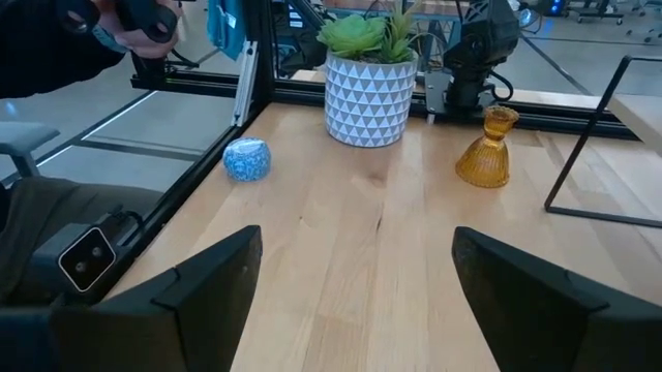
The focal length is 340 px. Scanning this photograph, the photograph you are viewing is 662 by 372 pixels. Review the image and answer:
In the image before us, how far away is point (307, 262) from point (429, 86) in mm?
459

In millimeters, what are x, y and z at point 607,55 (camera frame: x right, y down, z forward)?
(3018, -1397, 3612)

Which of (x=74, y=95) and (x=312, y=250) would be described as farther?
(x=74, y=95)

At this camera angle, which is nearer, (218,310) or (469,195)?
(218,310)

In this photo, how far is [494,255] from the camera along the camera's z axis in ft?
0.275

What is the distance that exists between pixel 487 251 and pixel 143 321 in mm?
78

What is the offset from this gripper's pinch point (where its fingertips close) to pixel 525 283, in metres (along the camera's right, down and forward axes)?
(0.032, 0.003, -0.036)

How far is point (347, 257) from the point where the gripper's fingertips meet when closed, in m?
0.234

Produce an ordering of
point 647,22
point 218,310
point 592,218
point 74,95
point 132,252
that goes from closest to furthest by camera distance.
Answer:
point 218,310 < point 132,252 < point 592,218 < point 74,95 < point 647,22

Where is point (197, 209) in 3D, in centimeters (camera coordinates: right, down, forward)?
(-15.4, 3.0, 38.9)

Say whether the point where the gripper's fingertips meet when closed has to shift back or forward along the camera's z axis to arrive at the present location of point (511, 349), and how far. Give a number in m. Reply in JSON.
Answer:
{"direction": "back", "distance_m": 0.031}

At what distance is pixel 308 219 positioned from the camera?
379 mm

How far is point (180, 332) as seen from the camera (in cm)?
5.9

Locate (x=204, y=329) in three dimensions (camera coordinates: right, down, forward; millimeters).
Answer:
(-26, 30, 68)

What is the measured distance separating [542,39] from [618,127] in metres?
4.499

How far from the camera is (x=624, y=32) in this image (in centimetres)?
431.0

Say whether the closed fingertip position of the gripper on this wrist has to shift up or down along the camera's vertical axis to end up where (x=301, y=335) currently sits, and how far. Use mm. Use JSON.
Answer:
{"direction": "down", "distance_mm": 104}

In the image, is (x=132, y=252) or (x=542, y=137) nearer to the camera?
(x=132, y=252)

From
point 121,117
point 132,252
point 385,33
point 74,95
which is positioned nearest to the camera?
point 132,252

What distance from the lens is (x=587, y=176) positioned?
45.5cm

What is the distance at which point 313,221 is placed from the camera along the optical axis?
376mm

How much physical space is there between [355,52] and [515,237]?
0.984 feet

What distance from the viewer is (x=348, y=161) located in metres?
0.473

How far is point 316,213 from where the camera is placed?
1.270ft

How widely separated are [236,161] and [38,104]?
299.4cm

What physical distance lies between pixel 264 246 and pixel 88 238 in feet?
0.499

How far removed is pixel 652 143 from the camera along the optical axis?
0.824 ft
